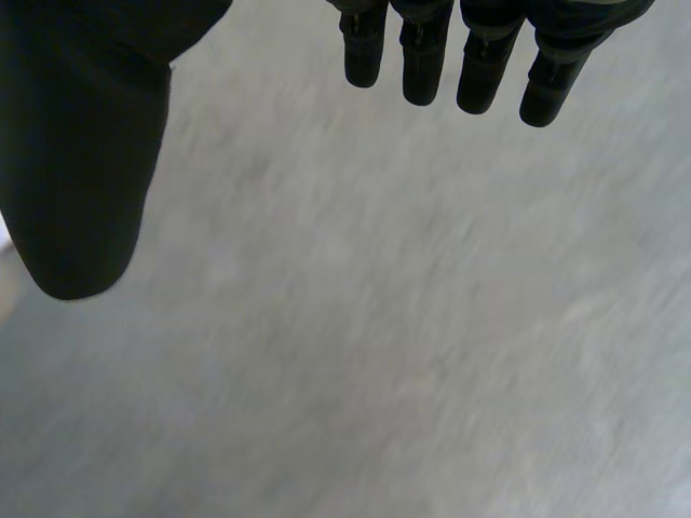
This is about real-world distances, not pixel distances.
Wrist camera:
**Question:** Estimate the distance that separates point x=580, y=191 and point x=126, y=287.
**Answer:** Approximately 715 millimeters.

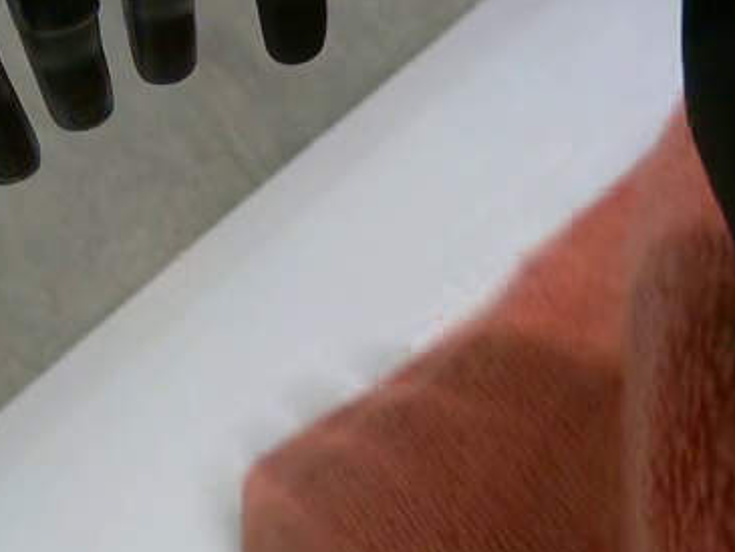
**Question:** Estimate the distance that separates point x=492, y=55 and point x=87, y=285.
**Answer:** Approximately 352 millimeters.

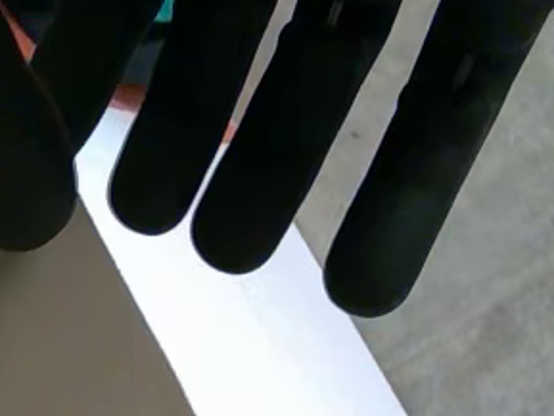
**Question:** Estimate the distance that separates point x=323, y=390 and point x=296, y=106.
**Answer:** Approximately 473 millimeters.

